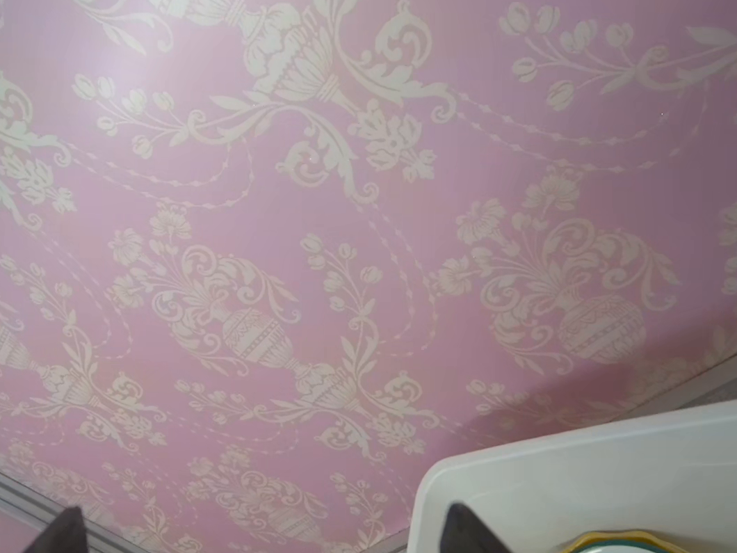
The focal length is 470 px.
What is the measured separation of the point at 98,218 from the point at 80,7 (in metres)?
0.208

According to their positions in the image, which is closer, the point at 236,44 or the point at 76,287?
the point at 236,44

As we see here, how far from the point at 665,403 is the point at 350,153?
0.458 metres

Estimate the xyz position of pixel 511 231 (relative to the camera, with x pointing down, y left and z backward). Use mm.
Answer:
(-44, -137, -523)

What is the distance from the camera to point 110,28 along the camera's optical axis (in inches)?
15.22

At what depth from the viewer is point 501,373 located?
0.625m

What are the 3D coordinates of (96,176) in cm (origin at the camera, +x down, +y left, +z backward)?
(-10.4, 29.7, -46.0)

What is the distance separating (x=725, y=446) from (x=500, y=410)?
276mm

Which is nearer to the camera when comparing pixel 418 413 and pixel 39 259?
pixel 39 259

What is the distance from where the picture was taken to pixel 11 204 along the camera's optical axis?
1.543 ft

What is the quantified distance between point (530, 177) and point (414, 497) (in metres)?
0.489

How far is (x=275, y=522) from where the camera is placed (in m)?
0.805

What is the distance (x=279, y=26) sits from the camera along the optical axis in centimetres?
40.1

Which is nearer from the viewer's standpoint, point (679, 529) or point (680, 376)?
point (679, 529)

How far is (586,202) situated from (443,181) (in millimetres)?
134

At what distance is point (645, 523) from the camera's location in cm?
51.4

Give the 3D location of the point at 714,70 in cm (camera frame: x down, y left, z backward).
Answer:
(-15.7, -27.0, -45.4)

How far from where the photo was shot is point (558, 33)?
42.7 cm

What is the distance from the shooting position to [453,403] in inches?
25.64

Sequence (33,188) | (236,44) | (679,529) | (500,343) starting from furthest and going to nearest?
(500,343)
(679,529)
(33,188)
(236,44)

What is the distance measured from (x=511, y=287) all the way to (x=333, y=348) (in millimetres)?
212

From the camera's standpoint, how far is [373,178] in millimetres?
483

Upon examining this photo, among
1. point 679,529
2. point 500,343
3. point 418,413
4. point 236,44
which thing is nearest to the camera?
point 236,44
